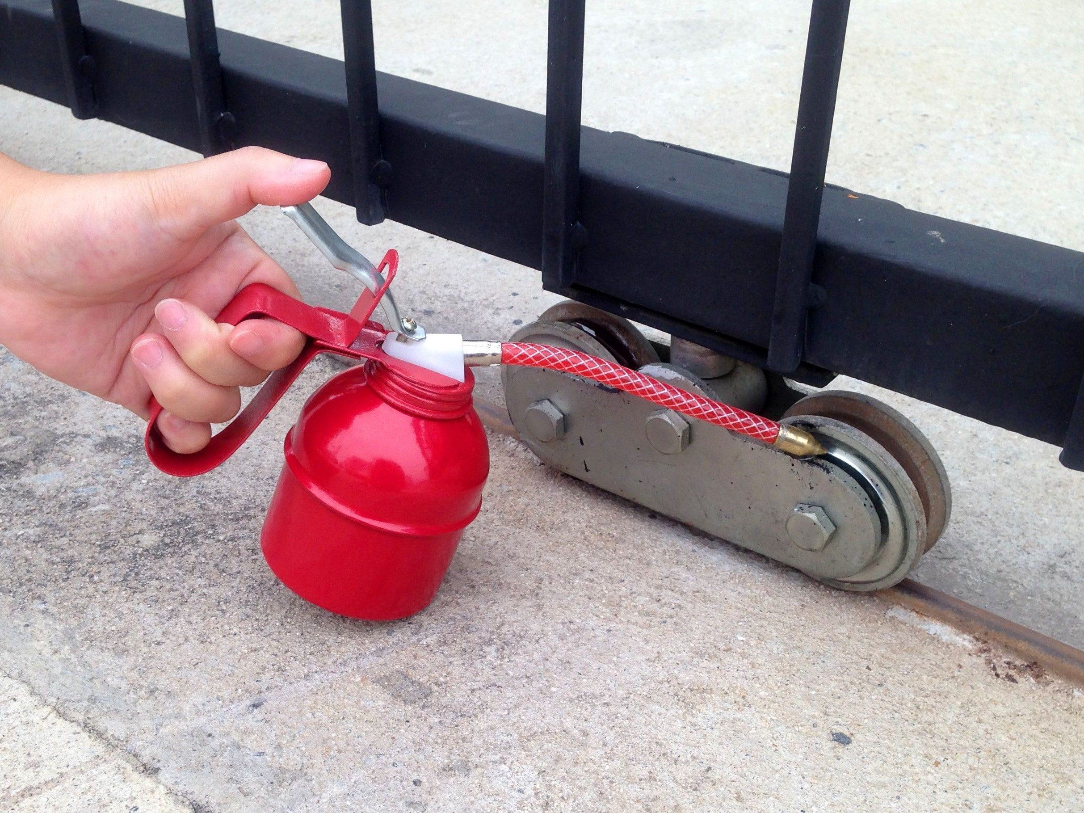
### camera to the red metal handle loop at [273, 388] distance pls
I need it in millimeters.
635 millimeters

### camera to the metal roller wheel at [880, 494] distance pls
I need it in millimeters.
652 millimeters

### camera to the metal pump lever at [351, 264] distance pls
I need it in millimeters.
595 millimeters

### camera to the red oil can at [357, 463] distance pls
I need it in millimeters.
608 millimeters

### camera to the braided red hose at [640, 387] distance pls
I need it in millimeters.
647 millimeters

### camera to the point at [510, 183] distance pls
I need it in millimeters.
690 millimeters

